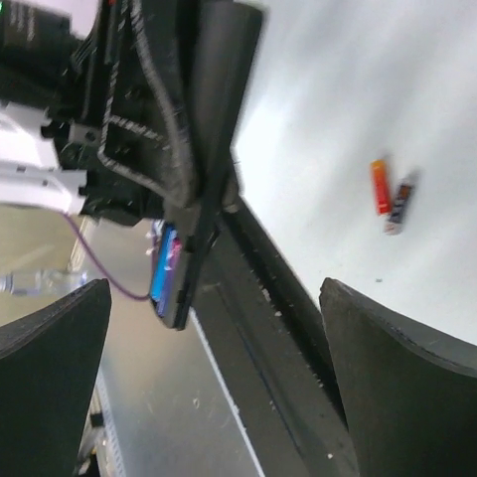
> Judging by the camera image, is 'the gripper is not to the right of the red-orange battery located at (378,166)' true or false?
true
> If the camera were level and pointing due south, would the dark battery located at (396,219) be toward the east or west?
west
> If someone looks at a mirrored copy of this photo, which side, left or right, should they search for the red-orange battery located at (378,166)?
left
